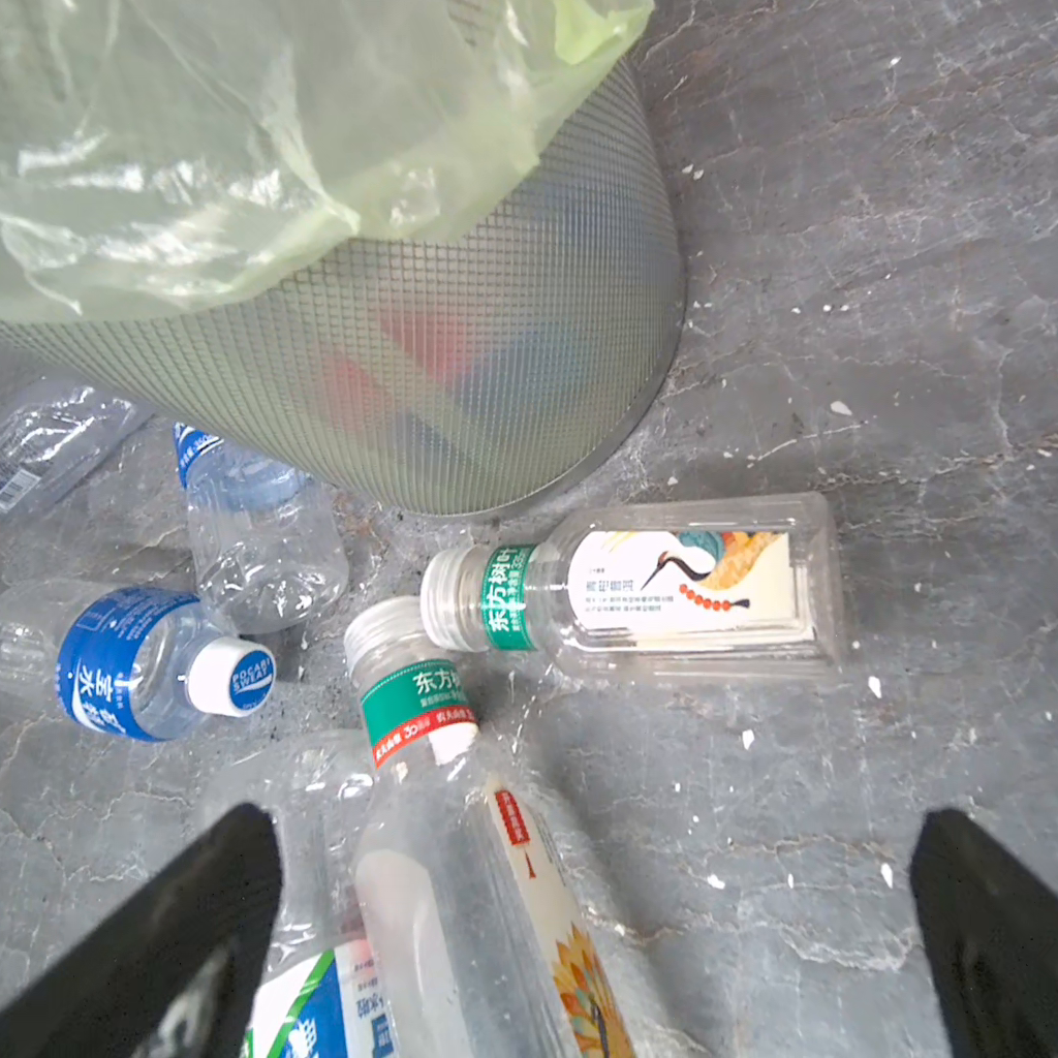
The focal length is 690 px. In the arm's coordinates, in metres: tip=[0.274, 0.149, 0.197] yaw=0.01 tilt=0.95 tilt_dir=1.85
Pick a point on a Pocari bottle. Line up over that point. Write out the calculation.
Pocari bottle: at (128, 653)
Going straight down, the gripper lands at: (770, 802)
Gap right in the image ≈ -0.268 m
Gap up in the image ≈ 0.057 m
Image right, in the arm's axes = (cos(yaw), sin(yaw)) = (cos(0.01), sin(0.01)) = (1.000, 0.010)
Image up, in the arm's axes = (-sin(yaw), cos(yaw)) = (-0.010, 1.000)
Move = gap right × image right + gap up × image up = -0.268 × (1.000, 0.010) + 0.057 × (-0.010, 1.000) = (-0.269, 0.054) m
Goal = tip + move = (0.274, 0.149) + (-0.269, 0.054) = (0.005, 0.203) m
Length of the move = √((-0.269)² + 0.054²) = 0.274 m
Already lined up (within 0.02 m)? 0.274 ≥ 0.02, so no
